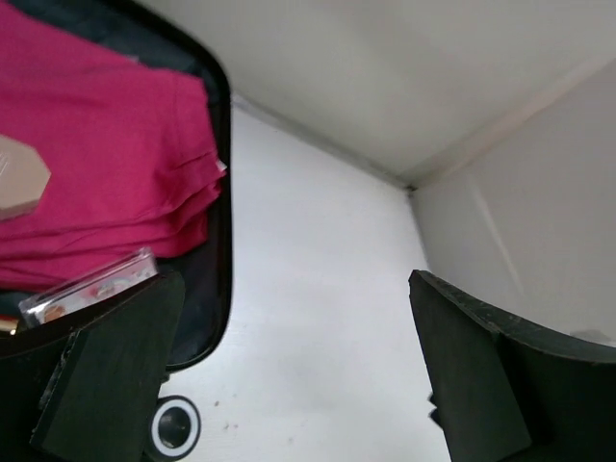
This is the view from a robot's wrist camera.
Along the viewing direction, how far away is the spot at (350, 261)? Looks like 69.5 centimetres.
Along the viewing direction, how far away is the spot at (316, 343)? Looks like 55.0 centimetres.
Along the viewing direction, how far away is the spot at (595, 289)? Looks like 71.7 centimetres.
Along the viewing direction, how far away is the spot at (207, 251)? Looks like 39.0 centimetres.
Along the viewing direction, how far away is the spot at (346, 437)? Looks like 51.1 centimetres.
